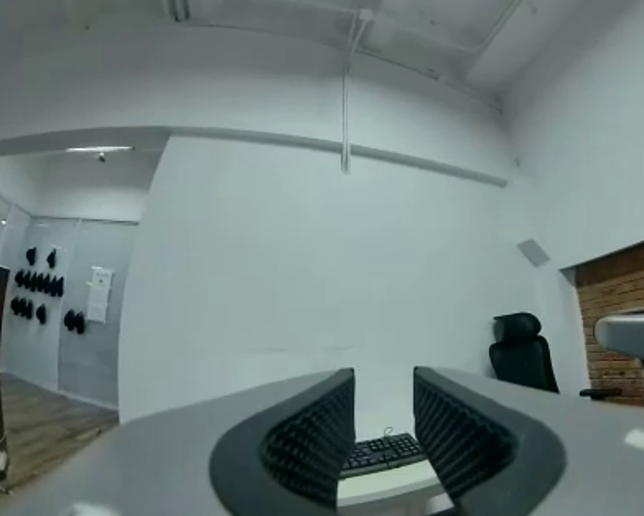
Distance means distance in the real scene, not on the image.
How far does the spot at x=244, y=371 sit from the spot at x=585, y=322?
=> 204.4 cm
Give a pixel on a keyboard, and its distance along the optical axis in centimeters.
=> x=386, y=452, 55.1 cm
